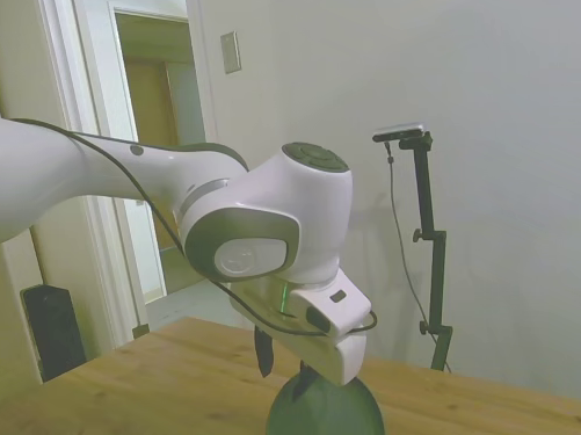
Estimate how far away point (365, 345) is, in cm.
51.9
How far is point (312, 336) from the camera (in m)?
0.54
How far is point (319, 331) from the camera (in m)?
0.50
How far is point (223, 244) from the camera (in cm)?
41.5
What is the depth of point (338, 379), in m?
0.53
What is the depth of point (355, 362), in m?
0.51
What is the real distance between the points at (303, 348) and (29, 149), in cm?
36.0
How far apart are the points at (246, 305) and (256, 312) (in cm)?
2.0
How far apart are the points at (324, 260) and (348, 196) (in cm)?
7.2
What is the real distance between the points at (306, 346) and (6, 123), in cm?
38.1
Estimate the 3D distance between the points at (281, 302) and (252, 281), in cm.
7.5
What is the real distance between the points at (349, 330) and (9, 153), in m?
0.35
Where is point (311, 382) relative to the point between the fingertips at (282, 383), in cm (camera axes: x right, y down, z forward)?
3.5, -1.4, -4.7
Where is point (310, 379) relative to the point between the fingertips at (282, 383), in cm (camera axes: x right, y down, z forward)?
3.2, -2.0, -6.2
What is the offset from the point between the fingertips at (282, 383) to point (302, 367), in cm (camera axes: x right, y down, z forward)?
2.0, -3.8, -6.8
